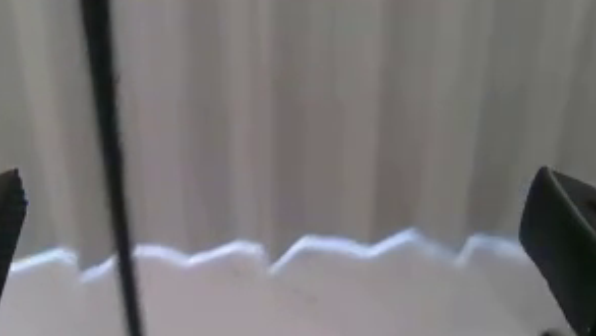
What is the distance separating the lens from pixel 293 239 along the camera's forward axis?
154.8 cm

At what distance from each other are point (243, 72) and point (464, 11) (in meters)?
0.461

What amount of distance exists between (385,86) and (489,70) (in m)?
0.217

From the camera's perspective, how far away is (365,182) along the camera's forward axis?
151.2 centimetres

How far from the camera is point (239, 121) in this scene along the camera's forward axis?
1.425 m

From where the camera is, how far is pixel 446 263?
1.533 meters

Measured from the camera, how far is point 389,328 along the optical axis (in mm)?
1307

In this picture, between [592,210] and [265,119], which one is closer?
[592,210]

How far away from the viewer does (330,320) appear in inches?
51.98

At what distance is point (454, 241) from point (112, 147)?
1013mm

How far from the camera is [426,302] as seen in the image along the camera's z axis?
1393mm

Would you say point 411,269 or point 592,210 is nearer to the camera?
point 592,210

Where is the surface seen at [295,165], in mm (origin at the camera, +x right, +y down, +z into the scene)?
(-6, -1, 1488)

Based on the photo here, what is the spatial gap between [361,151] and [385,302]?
33.0 centimetres

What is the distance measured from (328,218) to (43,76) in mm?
709

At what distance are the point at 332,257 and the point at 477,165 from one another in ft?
1.258

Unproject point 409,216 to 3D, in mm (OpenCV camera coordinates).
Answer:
(261, 119, 1599)

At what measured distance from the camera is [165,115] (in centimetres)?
139.8

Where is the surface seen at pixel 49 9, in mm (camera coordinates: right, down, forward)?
(-483, -309, 1267)

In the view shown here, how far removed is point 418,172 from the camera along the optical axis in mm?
1551

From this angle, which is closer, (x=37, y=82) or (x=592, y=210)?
(x=592, y=210)
